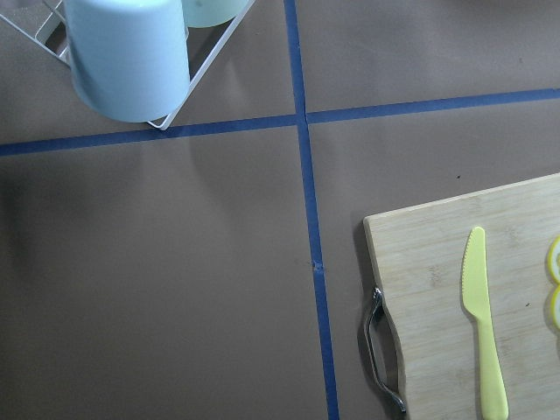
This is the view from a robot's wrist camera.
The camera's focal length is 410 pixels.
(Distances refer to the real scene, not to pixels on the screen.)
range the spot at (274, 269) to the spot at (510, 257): 0.21m
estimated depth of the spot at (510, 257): 0.36m
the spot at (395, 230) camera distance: 0.36m
